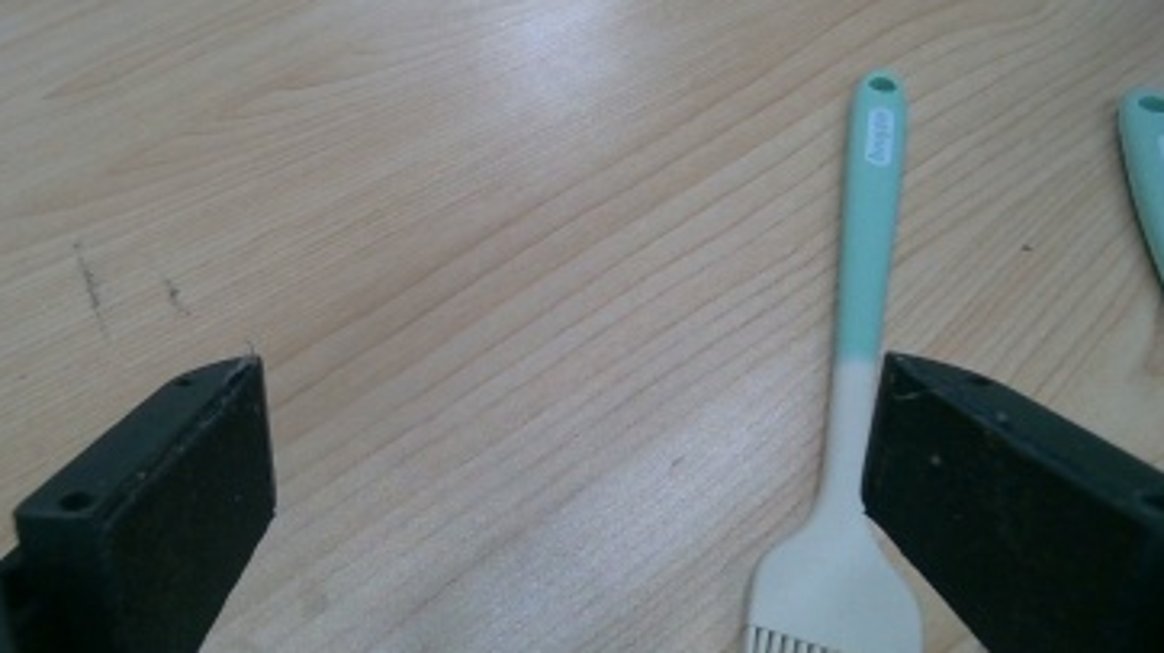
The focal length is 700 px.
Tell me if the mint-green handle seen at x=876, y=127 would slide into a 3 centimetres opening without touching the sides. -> Yep.
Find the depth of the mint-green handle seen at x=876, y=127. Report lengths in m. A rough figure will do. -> 0.20 metres.
